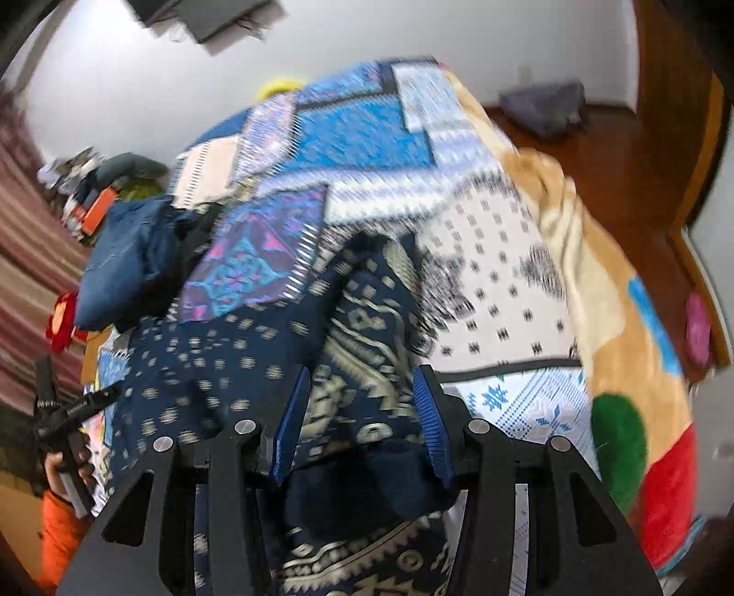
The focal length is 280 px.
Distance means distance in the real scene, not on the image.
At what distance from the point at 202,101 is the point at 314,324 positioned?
149.8cm

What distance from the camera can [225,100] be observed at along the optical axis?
3.289 ft

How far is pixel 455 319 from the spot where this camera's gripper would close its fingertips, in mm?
74

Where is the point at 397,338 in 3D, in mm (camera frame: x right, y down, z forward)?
(23, 19, 159)

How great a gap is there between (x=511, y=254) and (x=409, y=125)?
358 millimetres

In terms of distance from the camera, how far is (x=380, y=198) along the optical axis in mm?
316

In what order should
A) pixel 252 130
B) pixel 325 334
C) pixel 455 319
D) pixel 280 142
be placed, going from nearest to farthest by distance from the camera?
pixel 455 319 < pixel 325 334 < pixel 280 142 < pixel 252 130

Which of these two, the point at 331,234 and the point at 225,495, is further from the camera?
the point at 331,234

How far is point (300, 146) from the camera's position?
0.461m

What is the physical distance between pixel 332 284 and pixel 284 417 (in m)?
0.134

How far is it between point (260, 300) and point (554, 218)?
0.299 m

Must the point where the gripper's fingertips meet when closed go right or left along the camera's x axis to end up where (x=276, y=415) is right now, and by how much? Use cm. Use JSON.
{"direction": "left", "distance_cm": 2.7}

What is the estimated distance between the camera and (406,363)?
0.507 ft

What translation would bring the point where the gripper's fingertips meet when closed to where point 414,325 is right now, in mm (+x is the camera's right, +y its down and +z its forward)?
(34, -23, 41)

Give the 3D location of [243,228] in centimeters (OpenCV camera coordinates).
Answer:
(-14.8, -9.9, 33.7)

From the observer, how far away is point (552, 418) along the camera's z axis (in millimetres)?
107

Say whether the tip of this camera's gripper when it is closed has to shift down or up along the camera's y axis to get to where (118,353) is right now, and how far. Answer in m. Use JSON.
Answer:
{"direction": "down", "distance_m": 0.054}

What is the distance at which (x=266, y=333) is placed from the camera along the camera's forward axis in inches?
7.80

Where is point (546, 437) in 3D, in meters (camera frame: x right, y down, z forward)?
(0.091, 0.064, 0.102)

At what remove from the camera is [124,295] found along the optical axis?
0.940 ft

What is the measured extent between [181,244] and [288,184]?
183mm

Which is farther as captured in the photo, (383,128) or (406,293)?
(383,128)

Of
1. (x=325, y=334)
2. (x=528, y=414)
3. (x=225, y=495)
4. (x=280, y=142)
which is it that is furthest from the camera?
(x=280, y=142)

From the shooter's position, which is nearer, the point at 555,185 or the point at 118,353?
the point at 555,185

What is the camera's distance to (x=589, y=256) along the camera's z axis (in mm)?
175

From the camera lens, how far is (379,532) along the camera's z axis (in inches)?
3.60

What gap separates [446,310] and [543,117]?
124.0 cm
